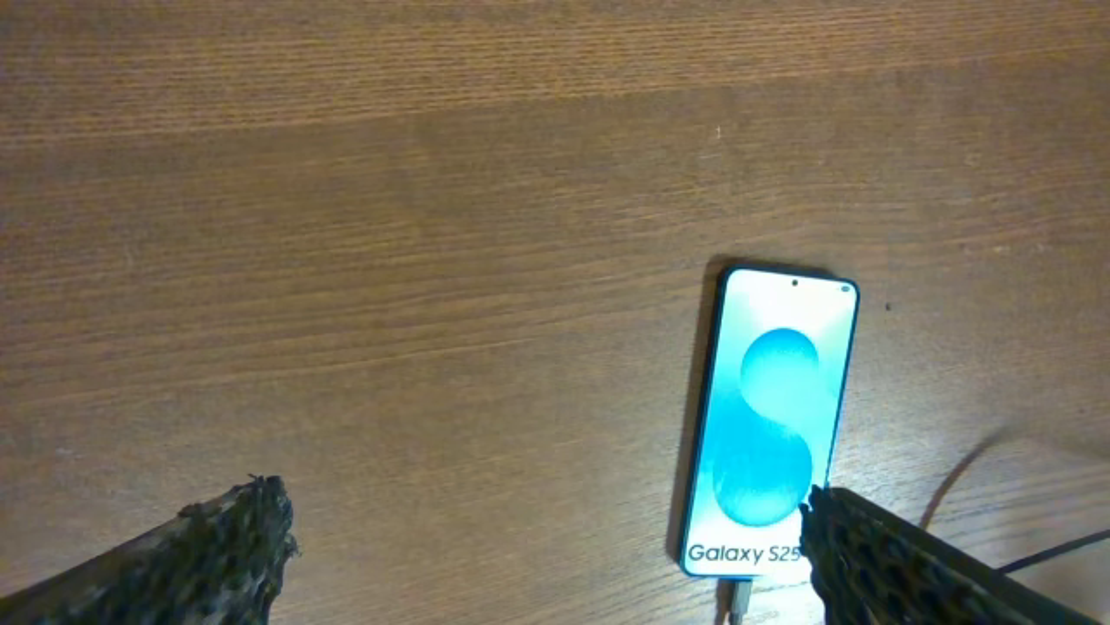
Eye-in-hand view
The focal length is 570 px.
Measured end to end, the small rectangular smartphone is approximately 16 cm.
